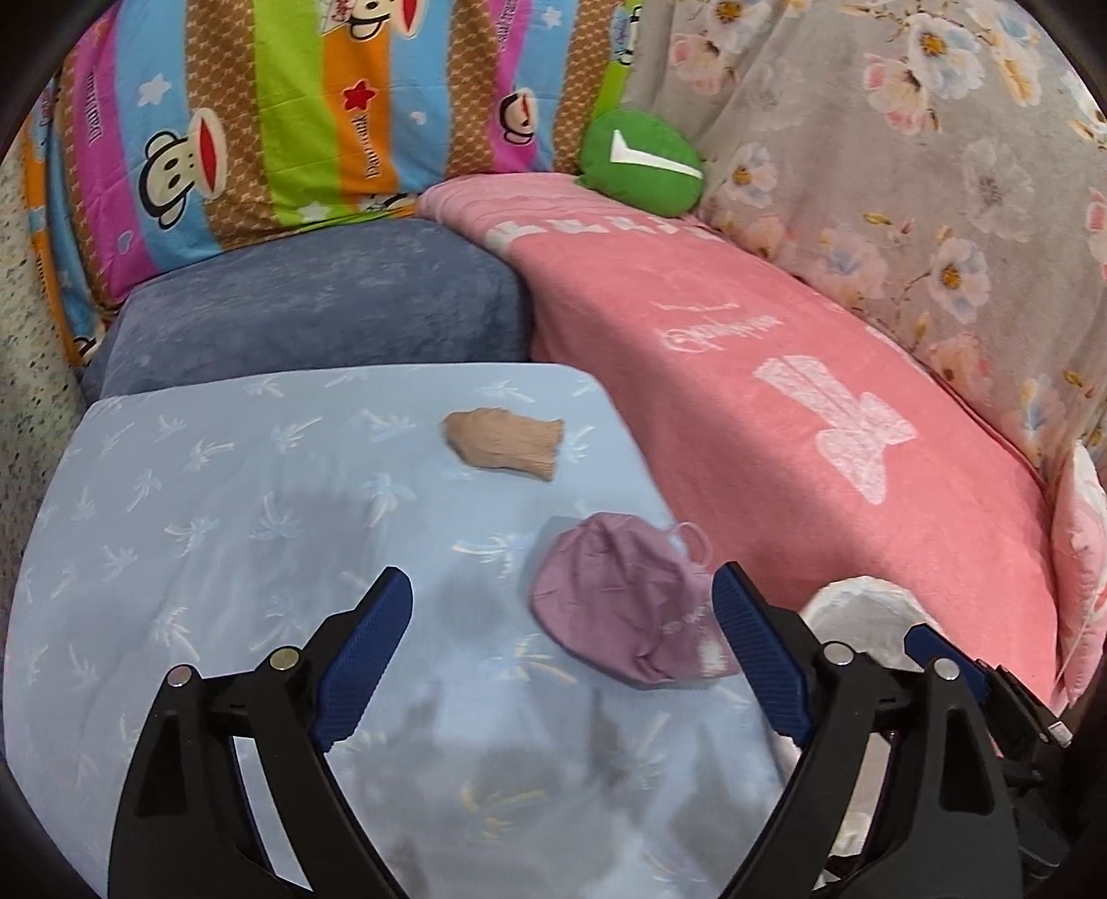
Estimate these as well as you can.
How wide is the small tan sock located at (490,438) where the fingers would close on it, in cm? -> 4.7
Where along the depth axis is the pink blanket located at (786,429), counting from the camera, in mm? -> 397
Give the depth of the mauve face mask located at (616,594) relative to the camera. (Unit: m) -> 0.264
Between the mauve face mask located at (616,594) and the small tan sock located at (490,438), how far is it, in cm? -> 15.0
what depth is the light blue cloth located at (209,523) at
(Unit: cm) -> 24.3
